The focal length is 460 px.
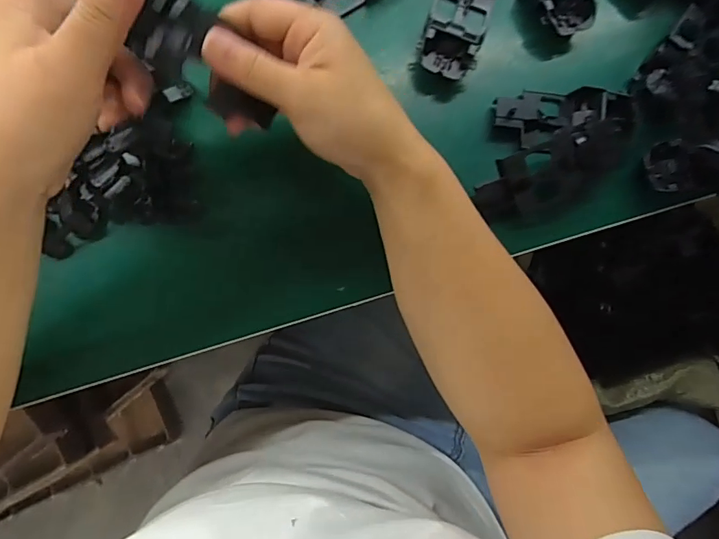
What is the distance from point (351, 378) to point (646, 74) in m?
0.368

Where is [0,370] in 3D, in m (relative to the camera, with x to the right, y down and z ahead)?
(-0.197, 0.056, 0.256)

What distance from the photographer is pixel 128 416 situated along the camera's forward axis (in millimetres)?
955

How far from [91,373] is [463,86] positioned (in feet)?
1.062

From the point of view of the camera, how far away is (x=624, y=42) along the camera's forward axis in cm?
35.4

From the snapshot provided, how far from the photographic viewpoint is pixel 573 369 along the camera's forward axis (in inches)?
11.33

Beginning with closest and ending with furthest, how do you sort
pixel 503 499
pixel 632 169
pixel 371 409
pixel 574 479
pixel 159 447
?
pixel 574 479 → pixel 503 499 → pixel 632 169 → pixel 371 409 → pixel 159 447

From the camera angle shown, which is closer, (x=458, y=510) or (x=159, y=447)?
(x=458, y=510)

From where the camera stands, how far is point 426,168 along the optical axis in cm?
25.3

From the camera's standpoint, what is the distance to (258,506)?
26.1 centimetres

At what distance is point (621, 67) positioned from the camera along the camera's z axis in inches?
13.63

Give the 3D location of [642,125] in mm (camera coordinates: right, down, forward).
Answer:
(200, -102, 324)

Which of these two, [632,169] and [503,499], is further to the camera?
[632,169]

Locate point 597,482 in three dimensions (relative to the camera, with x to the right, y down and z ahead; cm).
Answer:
(13.3, 11.9, 25.5)

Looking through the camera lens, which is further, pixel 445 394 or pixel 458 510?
pixel 458 510

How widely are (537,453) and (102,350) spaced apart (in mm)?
284

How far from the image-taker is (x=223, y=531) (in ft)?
0.797

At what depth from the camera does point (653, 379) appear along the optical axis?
571 millimetres

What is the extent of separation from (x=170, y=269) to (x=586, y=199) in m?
0.296

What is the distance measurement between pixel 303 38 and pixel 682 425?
62.7cm

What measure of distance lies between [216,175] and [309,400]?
26.7 centimetres

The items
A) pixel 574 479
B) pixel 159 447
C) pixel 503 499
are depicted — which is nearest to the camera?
pixel 574 479

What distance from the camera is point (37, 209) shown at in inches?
8.80
